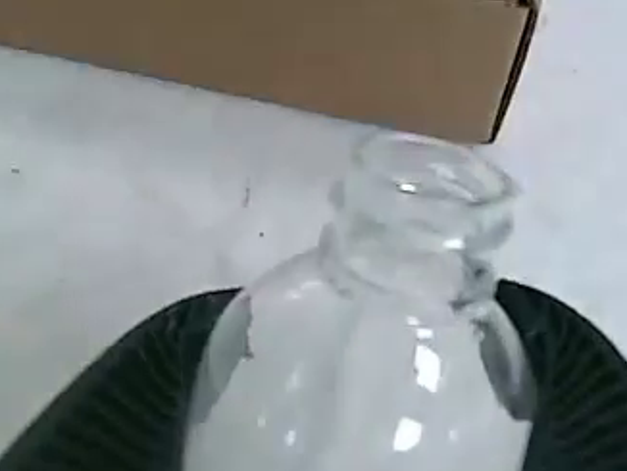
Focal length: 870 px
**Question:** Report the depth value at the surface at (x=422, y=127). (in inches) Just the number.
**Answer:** 9.9

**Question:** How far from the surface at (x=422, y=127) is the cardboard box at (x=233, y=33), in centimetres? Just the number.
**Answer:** 6.0

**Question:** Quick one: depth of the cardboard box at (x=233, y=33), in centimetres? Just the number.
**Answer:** 23.8

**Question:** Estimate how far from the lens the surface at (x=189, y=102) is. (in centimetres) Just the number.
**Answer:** 25.7

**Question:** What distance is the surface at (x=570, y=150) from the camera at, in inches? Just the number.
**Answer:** 9.9

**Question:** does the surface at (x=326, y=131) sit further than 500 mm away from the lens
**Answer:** no

